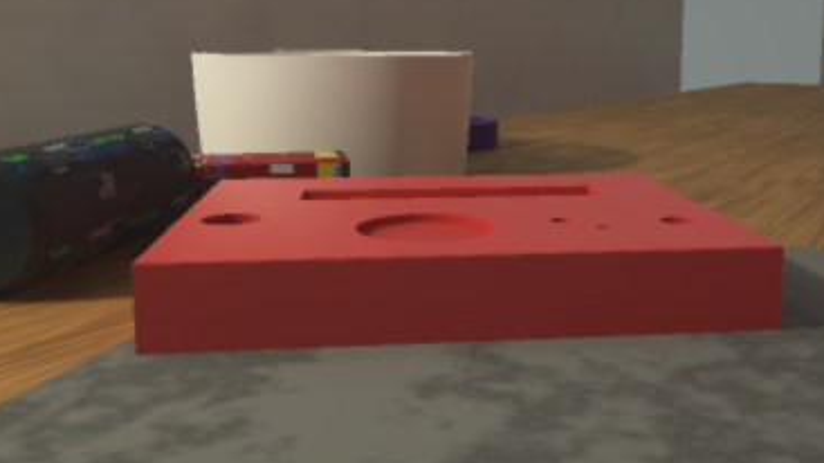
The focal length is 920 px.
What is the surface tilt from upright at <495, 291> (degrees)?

Approximately 0°

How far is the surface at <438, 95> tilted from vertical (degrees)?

Approximately 3°

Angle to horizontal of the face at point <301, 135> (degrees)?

Approximately 86°

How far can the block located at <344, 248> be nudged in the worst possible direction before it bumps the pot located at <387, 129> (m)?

Approximately 0.117 m

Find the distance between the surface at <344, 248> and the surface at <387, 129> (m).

Approximately 0.274 m

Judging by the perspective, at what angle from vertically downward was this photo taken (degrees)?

Approximately 78°

